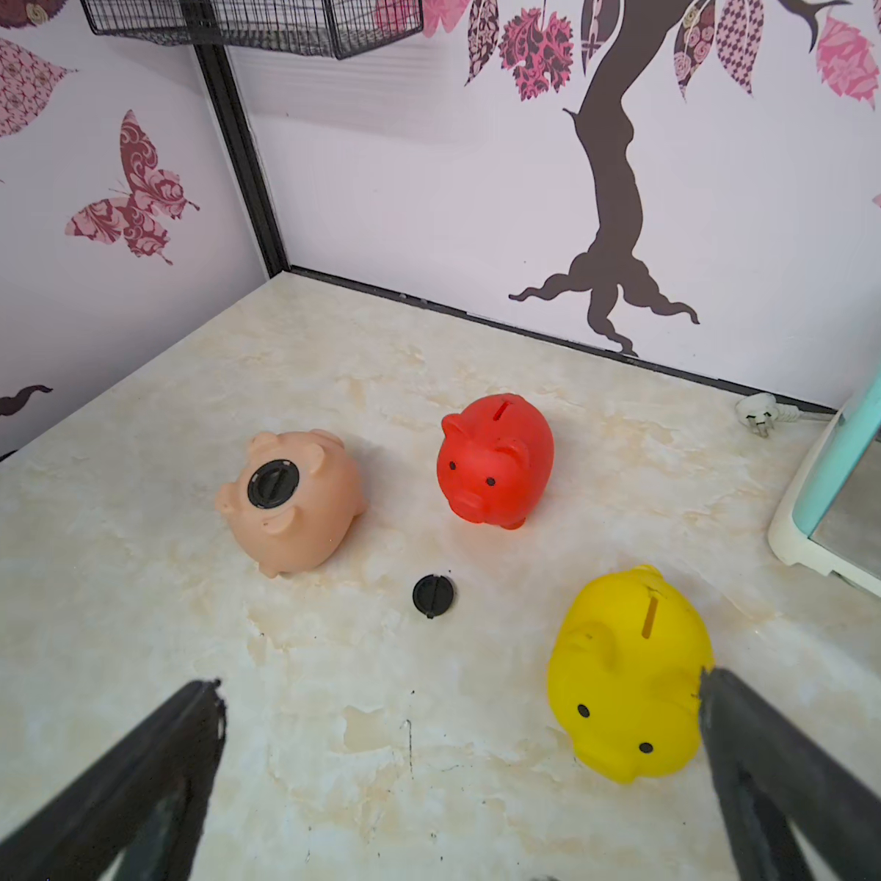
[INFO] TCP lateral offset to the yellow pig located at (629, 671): 3.9 in right
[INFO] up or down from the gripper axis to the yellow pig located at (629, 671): down
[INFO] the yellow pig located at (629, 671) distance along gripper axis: 5.3 in
